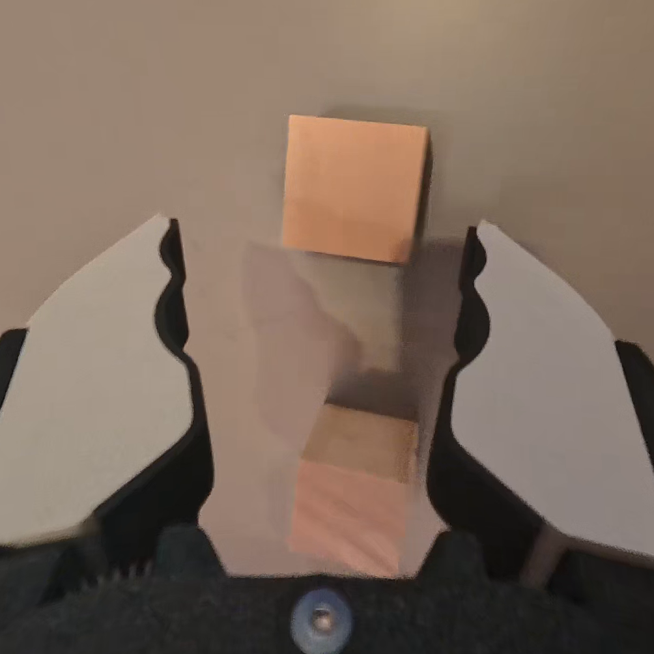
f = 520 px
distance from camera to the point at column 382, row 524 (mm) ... 184
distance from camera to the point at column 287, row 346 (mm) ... 212
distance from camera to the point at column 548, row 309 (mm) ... 96
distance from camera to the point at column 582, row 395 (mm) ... 80
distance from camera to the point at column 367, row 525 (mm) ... 185
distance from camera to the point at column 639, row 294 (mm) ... 177
